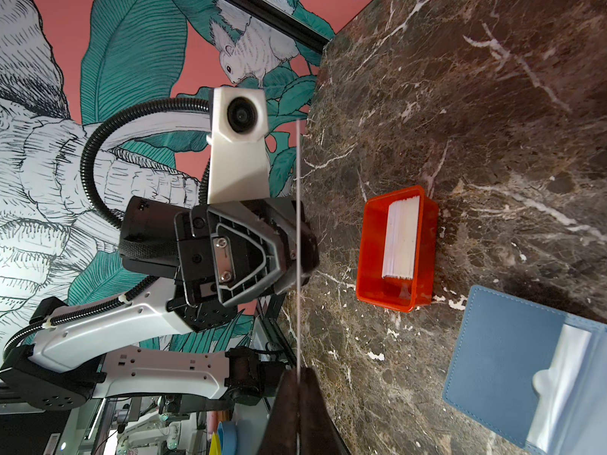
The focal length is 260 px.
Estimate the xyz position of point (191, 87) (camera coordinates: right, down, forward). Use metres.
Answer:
(-0.287, -0.334, 0.658)

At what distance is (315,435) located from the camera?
0.061 metres

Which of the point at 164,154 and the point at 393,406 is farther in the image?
the point at 164,154

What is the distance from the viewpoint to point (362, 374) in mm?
364

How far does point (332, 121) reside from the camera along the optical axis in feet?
1.965

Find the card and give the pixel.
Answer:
[297,236]

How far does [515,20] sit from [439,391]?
36.7cm

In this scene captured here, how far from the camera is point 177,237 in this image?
0.585 ft

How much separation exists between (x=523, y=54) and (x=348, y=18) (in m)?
0.508

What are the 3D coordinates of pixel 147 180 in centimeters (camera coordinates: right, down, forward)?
(-39.8, -11.0, 64.4)

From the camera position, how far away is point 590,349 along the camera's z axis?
0.581 ft

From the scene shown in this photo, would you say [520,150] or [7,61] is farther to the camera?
[7,61]

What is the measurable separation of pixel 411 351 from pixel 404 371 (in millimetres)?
25

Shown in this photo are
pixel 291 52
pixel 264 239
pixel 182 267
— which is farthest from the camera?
pixel 291 52

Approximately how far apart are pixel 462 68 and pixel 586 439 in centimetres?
34.4

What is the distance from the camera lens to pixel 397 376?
312 mm

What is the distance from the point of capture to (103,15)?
567mm

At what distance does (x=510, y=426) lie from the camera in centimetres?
20.1
